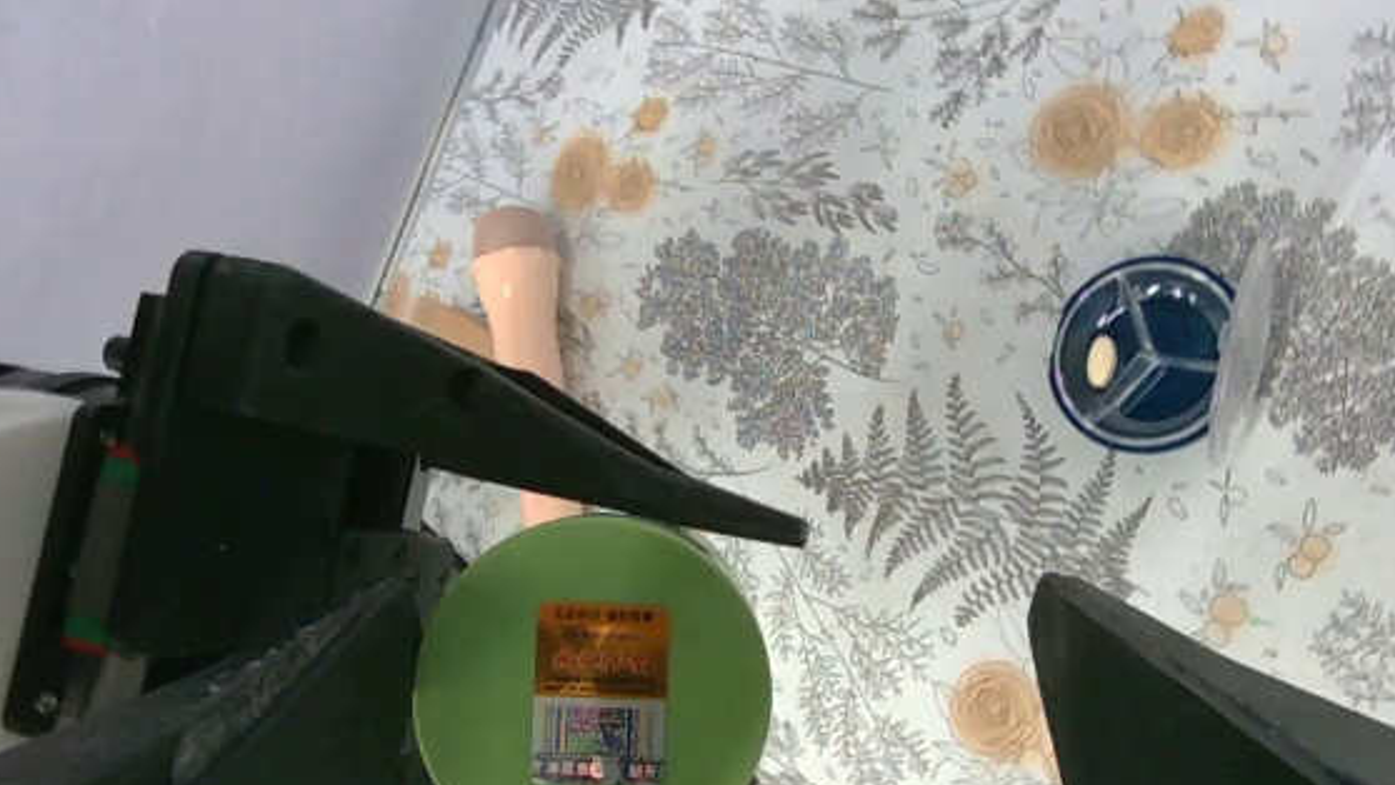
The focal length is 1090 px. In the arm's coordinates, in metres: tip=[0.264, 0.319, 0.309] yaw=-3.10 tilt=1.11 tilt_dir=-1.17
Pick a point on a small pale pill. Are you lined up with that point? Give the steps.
Small pale pill: pixel (1098, 346)
Where the gripper would land if lowered straight down: (724, 602)
Gap right in the image ≈ -0.035 m (measured in the arm's xy plane; from this camera angle, the point appears right of the landing spot)
Gap up in the image ≈ 0.097 m
Image right, in the arm's axes = (cos(yaw), sin(yaw)) = (cos(-3.10), sin(-3.10)) = (-0.999, -0.042)
Image up, in the arm's axes = (-sin(yaw), cos(yaw)) = (0.042, -0.999)
Move = gap right · image right + gap up · image up = -0.035 · (-0.999, -0.042) + 0.097 · (0.042, -0.999) = (0.039, -0.095) m
Target = tip + move = (0.264, 0.319) + (0.039, -0.095) = (0.303, 0.224) m
Distance to move = √(0.039² + (-0.095)²) = 0.103 m
Lined up (within 0.02 m)? 0.103 ≥ 0.02, so no
